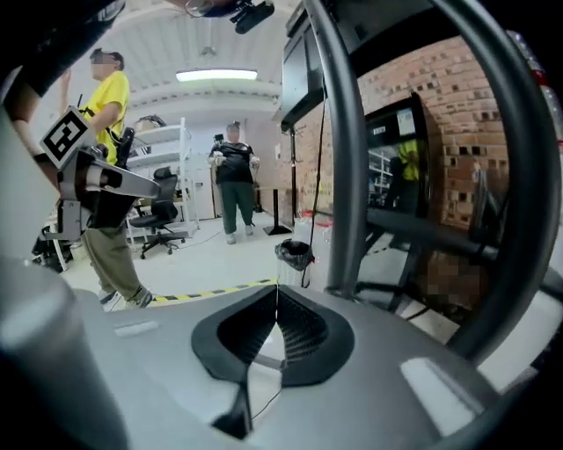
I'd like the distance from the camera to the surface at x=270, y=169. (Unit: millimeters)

approximately 2994 mm

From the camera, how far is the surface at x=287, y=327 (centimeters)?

approximately 9 cm

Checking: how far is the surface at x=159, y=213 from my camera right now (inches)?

approximately 57 in

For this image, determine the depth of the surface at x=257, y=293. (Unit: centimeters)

approximately 9 cm

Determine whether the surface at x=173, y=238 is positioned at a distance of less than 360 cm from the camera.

yes

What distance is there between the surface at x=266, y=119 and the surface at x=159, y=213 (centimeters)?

approximately 296 cm

